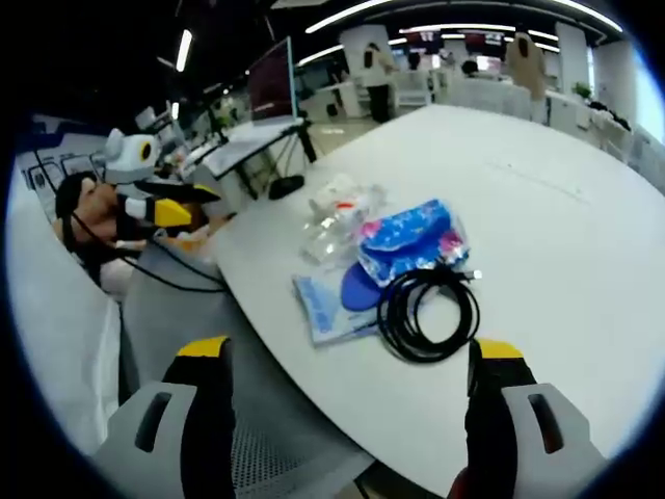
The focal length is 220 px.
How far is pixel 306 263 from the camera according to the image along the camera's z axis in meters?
0.337

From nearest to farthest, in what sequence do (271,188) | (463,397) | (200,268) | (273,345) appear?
(463,397)
(273,345)
(200,268)
(271,188)

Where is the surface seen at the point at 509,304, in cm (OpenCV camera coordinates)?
(19.7, 7.2, 20.0)

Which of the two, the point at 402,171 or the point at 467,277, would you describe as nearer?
the point at 467,277

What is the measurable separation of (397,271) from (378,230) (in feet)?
0.234

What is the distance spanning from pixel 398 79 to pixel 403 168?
2.905m

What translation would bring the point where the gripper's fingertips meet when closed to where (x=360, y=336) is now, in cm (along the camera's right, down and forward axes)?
(0.7, 5.0, 10.5)

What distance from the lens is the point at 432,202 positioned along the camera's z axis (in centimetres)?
30.2

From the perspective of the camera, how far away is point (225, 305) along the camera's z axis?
1.074 ft

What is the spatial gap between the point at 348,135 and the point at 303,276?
317.5 centimetres

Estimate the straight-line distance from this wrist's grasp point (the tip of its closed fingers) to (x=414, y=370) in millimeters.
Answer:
113

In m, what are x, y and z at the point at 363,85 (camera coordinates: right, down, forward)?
(0.291, -2.401, 2.731)

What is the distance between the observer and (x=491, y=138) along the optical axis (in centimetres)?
51.3

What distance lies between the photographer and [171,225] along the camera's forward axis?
18.5cm

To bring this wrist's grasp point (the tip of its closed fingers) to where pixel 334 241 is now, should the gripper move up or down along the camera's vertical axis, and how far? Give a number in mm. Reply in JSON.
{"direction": "up", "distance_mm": 58}

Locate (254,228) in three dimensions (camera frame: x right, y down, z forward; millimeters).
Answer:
(-196, -33, 453)

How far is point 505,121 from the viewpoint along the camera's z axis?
62.1 cm

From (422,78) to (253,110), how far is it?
8.785 feet

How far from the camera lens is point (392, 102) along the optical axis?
9.440ft

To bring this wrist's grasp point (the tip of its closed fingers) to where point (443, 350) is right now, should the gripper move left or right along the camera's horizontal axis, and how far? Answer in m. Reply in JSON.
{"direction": "right", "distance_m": 0.089}

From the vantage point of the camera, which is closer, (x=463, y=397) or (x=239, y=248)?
(x=463, y=397)

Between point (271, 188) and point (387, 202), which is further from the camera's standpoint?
point (271, 188)

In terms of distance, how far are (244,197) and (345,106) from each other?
3.087m

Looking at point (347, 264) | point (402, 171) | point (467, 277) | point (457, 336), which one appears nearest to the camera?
point (457, 336)

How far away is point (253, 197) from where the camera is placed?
164.8 cm

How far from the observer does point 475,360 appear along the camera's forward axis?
0.082 meters

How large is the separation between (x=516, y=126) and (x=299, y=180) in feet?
2.787
